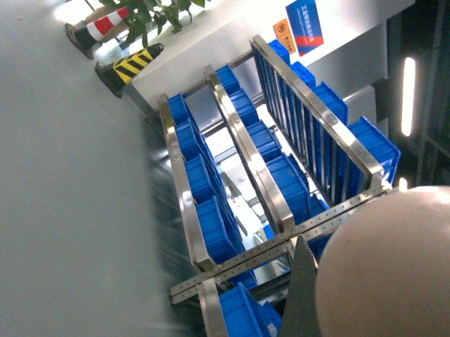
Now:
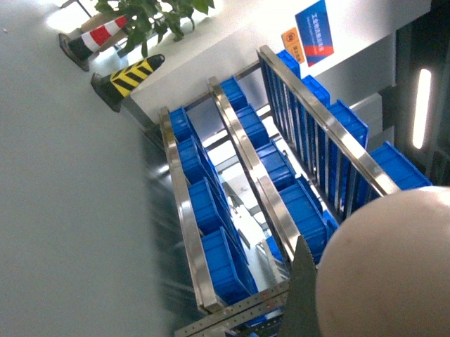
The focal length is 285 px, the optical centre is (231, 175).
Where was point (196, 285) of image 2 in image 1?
[190, 245]
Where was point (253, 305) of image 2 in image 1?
[241, 262]
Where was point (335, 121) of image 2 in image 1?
[319, 100]
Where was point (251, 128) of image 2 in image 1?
[242, 109]
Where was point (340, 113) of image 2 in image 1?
[323, 93]
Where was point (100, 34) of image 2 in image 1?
[104, 24]
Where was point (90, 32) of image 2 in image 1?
[94, 22]
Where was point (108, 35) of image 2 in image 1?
[111, 25]
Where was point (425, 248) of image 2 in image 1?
on the gripper
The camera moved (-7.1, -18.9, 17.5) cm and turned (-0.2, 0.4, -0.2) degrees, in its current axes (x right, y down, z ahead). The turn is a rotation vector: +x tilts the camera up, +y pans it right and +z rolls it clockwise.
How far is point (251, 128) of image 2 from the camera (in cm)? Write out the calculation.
In image 1: (242, 109)
Lens distortion: small
Corrected for the turn = (242, 109) rotated by (0.2, -0.4, 0.2) degrees = (240, 108)
Parallax in y = 108 - 128 = -20 px
Pixels from centre = 108 - 175 = -67 px
Depth = (focal length * move down - pixels from centre * move ahead) / parallax = (285 * (-18.9) - (-67) * 17.5) / (-20) = (-5386.5 - (-1172.5)) / (-20) = -4214 / (-20) = 210.7 cm
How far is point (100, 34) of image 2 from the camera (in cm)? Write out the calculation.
In image 1: (104, 24)
Lens distortion: small
Corrected for the turn = (104, 24) rotated by (0.2, -0.4, 0.2) degrees = (102, 22)
Parallax in y = 22 - 34 = -12 px
Pixels from centre = 22 - 175 = -153 px
Depth = (focal length * move down - pixels from centre * move ahead) / parallax = (285 * (-18.9) - (-153) * 17.5) / (-12) = (-5386.5 - (-2677.5)) / (-12) = -2709 / (-12) = 225.8 cm
